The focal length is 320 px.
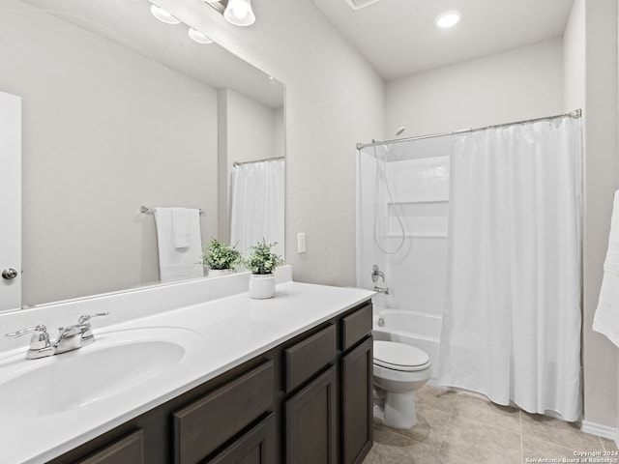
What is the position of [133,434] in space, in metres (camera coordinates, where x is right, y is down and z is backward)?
(-0.33, 0.38, -0.61)

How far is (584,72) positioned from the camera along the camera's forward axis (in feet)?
6.07

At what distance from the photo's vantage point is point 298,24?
2.01m

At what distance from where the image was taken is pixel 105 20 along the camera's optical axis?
111 cm

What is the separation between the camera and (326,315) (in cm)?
122

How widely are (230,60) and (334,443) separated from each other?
1.74m

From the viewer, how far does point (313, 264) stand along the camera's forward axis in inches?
83.1

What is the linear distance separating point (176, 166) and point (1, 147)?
55 centimetres

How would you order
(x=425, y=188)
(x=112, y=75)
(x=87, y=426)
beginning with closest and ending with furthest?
(x=87, y=426)
(x=112, y=75)
(x=425, y=188)

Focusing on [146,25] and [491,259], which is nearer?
[146,25]

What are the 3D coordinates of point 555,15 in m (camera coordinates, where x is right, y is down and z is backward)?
(1.75, -1.53, -2.30)

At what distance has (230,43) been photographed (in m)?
1.55

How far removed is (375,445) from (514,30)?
9.99 ft

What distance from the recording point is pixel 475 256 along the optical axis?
2189 mm

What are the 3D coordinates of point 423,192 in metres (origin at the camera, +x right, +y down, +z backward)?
(1.07, -0.37, -3.04)

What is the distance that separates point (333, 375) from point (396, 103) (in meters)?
2.81

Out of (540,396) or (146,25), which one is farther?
(540,396)

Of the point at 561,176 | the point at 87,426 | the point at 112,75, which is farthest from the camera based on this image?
the point at 561,176

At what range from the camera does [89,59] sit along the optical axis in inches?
41.7

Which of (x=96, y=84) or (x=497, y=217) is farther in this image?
(x=497, y=217)

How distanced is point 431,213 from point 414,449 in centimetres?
193

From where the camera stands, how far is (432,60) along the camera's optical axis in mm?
2904

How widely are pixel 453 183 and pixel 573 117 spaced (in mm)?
743
